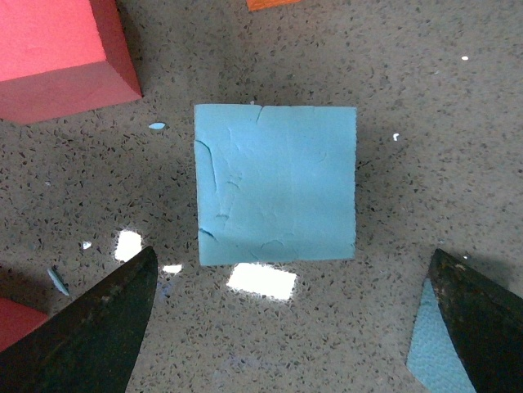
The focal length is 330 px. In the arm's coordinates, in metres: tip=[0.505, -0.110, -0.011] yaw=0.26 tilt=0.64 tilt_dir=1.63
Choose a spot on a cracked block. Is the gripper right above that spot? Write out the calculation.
Cracked block: pixel (276, 194)
Spot straight below the gripper: (278, 255)
Error right in the picture ≈ -0.002 m
Error up in the picture ≈ 0.022 m
Picture right, in the arm's axes = (cos(yaw), sin(yaw)) = (cos(0.26), sin(0.26)) = (0.966, 0.257)
Picture up, in the arm's axes = (-sin(yaw), cos(yaw)) = (-0.257, 0.966)
Move = error right * picture right + error up * picture up = -0.002 * (0.966, 0.257) + 0.022 * (-0.257, 0.966) = (-0.008, 0.021) m
Target = tip + move = (0.505, -0.110) + (-0.008, 0.021) = (0.497, -0.089) m
Length of the move = sqrt((-0.008)^2 + 0.021^2) = 0.022 m
Lined up (within 0.02 m)? 0.022 >= 0.02, so no
